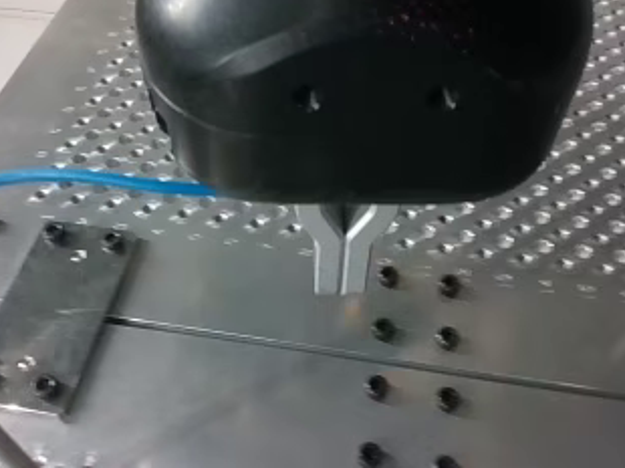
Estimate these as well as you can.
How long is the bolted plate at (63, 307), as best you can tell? Roughly 95 millimetres
